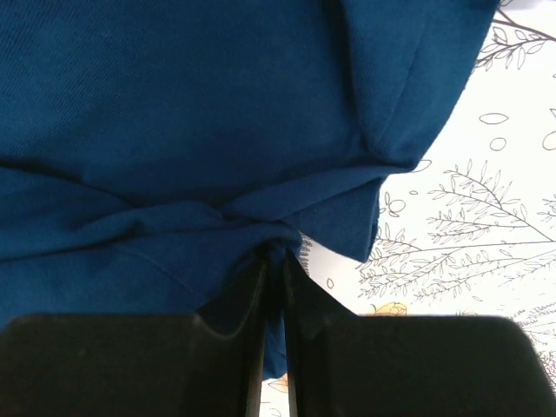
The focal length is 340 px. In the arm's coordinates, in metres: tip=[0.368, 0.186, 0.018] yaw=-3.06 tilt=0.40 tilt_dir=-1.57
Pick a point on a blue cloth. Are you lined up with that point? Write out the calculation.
Blue cloth: pixel (178, 134)
Spot straight below the gripper: (275, 256)
Gap right in the image ≈ -0.035 m
Gap up in the image ≈ 0.055 m
Image right, in the arm's axes = (cos(yaw), sin(yaw)) = (cos(-3.06), sin(-3.06)) = (-0.997, -0.082)
Image up, in the arm's axes = (-sin(yaw), cos(yaw)) = (0.082, -0.997)
Move = gap right · image right + gap up · image up = -0.035 · (-0.997, -0.082) + 0.055 · (0.082, -0.997) = (0.039, -0.052) m
Goal = tip + move = (0.368, 0.186) + (0.039, -0.052) = (0.407, 0.134) m
Length of the move = √(0.039² + (-0.052)²) = 0.065 m
Lined up (within 0.02 m)? 0.065 ≥ 0.02, so no
